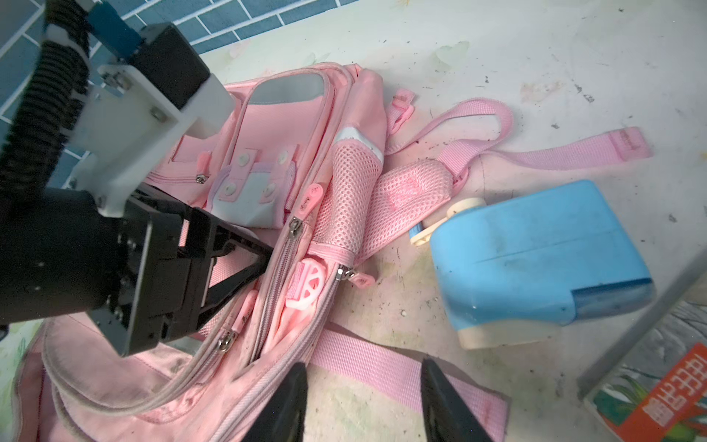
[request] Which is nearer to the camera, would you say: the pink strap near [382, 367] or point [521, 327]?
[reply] point [521, 327]
